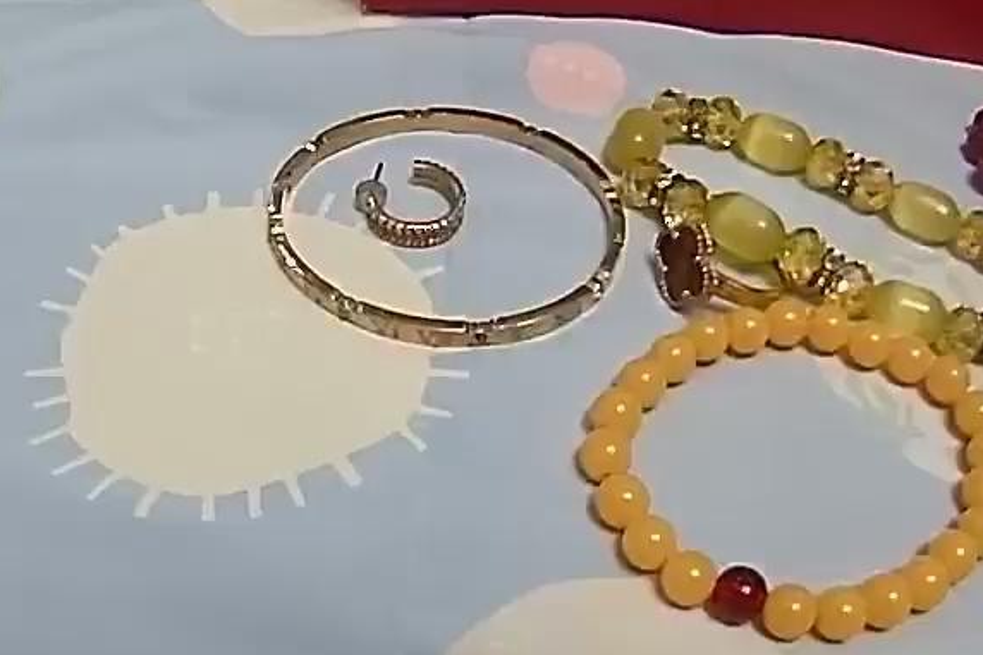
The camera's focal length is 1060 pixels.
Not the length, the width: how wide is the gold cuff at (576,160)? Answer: I'd put it at 62 millimetres.
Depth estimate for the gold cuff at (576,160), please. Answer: Roughly 185 millimetres from the viewpoint.
